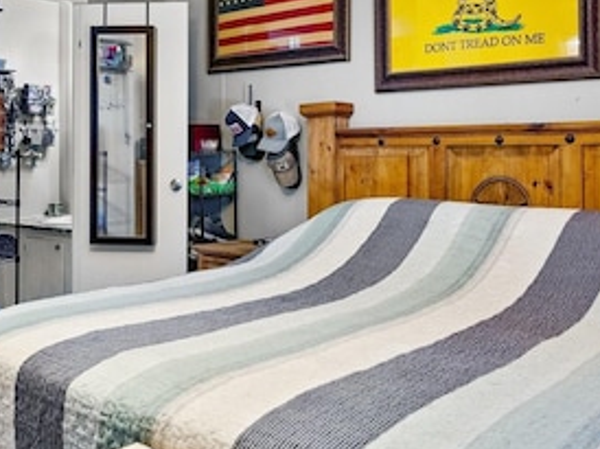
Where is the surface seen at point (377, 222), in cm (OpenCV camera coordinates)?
(29, -2, 292)

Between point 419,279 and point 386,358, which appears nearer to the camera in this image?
point 386,358

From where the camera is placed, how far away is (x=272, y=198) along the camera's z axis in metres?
3.96

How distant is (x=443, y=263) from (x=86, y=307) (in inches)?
46.6

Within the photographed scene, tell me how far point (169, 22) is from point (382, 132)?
1304mm

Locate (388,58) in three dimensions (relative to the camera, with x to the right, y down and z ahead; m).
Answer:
(0.41, -0.77, 3.50)

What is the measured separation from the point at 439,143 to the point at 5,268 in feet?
8.59

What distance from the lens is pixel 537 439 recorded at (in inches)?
52.8

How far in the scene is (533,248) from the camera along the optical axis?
2.56 meters

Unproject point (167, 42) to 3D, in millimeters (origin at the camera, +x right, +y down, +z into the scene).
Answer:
(-690, -946, 3854)

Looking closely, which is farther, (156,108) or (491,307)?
(156,108)

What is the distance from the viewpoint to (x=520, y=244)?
102 inches

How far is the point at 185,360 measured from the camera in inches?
67.5

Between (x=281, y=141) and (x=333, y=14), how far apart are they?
67cm

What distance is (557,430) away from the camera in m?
1.38

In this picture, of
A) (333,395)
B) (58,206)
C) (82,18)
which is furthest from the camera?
(58,206)

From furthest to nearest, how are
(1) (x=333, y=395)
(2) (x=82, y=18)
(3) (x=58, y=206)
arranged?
1. (3) (x=58, y=206)
2. (2) (x=82, y=18)
3. (1) (x=333, y=395)

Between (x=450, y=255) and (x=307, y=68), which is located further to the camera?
(x=307, y=68)

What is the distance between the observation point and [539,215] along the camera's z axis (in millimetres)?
2678

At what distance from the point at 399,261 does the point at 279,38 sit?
1.60 metres

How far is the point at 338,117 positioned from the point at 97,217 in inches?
53.5

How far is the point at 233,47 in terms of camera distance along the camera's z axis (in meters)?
4.01

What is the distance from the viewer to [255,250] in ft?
10.8
